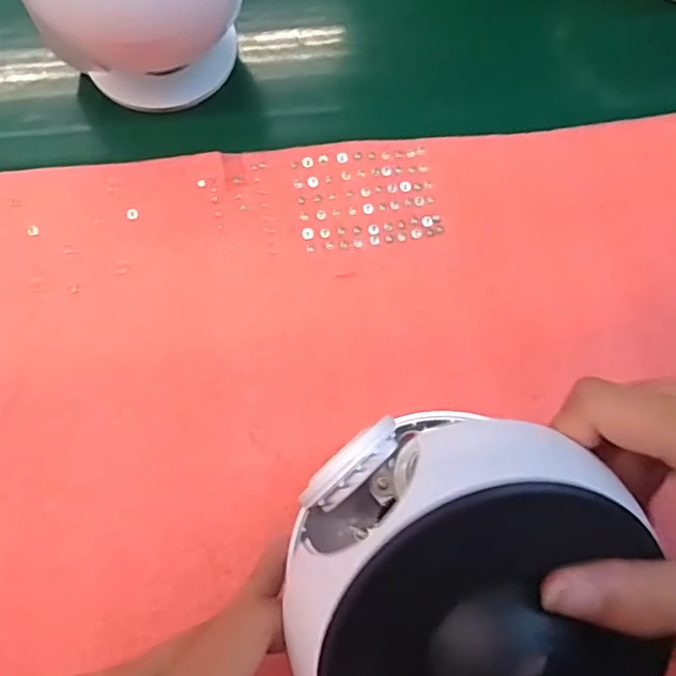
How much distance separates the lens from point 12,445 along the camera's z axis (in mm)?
302

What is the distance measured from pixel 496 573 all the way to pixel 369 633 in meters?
0.04

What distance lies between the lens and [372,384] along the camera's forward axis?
0.32 meters

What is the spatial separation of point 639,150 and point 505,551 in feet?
0.93

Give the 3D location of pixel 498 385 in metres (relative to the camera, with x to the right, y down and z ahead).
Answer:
(0.083, 0.024, 0.324)

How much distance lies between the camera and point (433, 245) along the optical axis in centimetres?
34.0

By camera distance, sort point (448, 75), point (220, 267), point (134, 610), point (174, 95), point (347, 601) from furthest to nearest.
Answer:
point (448, 75) > point (174, 95) > point (220, 267) > point (134, 610) > point (347, 601)

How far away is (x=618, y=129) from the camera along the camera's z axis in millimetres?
363

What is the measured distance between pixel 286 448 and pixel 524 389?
0.413 feet

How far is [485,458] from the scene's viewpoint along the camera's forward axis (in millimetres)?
184

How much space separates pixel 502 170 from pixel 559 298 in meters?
0.08

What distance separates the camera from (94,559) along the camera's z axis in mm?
296

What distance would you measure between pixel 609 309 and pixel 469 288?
76 mm

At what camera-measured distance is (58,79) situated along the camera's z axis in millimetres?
369

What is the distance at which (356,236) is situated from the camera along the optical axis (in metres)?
0.34

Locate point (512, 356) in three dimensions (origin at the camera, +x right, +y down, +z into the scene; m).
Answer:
(0.092, 0.009, 0.327)

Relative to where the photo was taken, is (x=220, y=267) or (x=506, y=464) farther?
(x=220, y=267)

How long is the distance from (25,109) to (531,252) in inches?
12.10

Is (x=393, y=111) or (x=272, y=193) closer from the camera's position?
(x=272, y=193)

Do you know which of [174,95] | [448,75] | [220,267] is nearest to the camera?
[220,267]

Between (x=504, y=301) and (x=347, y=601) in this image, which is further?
(x=504, y=301)

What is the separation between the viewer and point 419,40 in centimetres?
62.2

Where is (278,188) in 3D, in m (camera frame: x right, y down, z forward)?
(-0.033, -0.085, 0.342)
